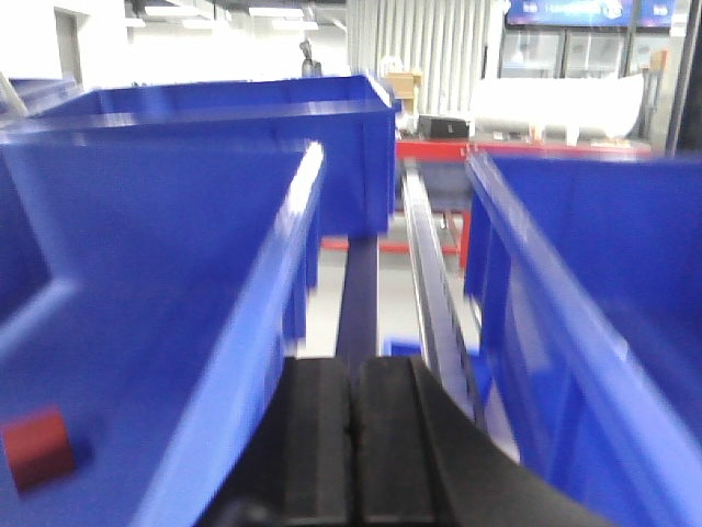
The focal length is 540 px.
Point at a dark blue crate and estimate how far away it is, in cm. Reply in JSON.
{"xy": [143, 276], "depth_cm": 60.7}
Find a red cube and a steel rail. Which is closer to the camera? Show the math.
Red cube: pixel (36, 448), depth ~ 35.2 cm
Steel rail: pixel (432, 287), depth ~ 67.0 cm
Comparison: 35.2 < 67.0
Answer: red cube
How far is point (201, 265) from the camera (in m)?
0.599
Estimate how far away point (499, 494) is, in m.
0.069
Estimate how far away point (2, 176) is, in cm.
55.6
